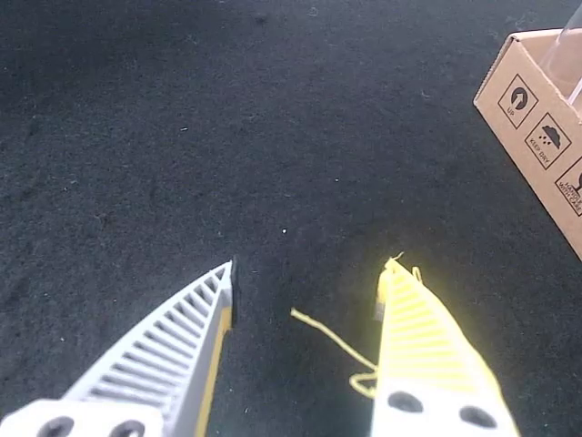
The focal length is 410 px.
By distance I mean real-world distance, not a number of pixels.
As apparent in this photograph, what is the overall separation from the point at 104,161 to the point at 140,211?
4.7 cm

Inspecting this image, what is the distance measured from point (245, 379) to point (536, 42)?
245 mm

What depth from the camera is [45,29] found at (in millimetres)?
332

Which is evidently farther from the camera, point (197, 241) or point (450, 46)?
point (450, 46)

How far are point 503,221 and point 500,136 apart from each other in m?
0.07

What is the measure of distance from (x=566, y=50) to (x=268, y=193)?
0.631 feet

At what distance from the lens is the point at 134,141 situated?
0.26 metres

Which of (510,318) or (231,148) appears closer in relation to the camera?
(510,318)

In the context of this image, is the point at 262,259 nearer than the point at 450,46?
Yes

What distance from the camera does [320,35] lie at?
34.8 cm

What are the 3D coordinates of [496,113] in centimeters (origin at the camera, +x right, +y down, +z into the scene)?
(14.3, -6.7, 27.4)

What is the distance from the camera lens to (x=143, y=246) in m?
0.22

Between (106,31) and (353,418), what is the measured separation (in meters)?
0.33

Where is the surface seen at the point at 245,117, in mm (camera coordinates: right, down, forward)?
(-24, -66, 282)

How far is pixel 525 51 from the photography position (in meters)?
0.24

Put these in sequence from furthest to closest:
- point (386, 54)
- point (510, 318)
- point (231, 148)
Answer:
point (386, 54) > point (231, 148) > point (510, 318)

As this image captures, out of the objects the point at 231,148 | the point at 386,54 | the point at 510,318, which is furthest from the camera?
the point at 386,54

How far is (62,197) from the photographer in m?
0.24

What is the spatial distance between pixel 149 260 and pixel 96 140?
98mm

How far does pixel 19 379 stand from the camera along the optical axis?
0.18m

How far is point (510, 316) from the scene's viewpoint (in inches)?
8.14

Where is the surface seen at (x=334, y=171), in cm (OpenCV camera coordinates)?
(3.4, -2.7, 25.7)

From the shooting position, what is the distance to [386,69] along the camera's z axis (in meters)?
0.32
